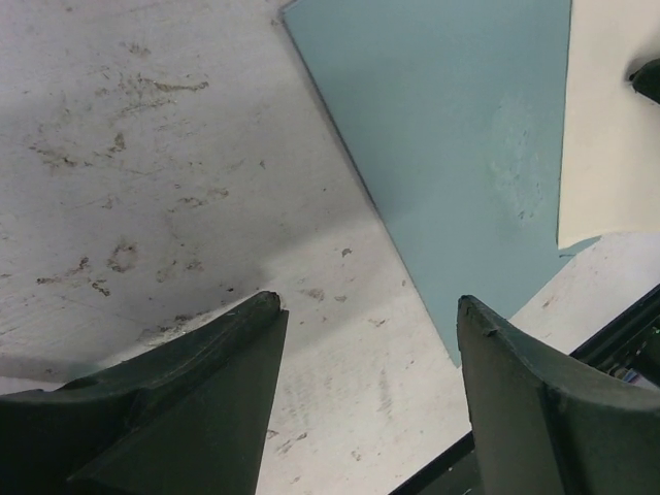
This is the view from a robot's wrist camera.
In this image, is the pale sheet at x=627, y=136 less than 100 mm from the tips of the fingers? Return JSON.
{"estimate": false}
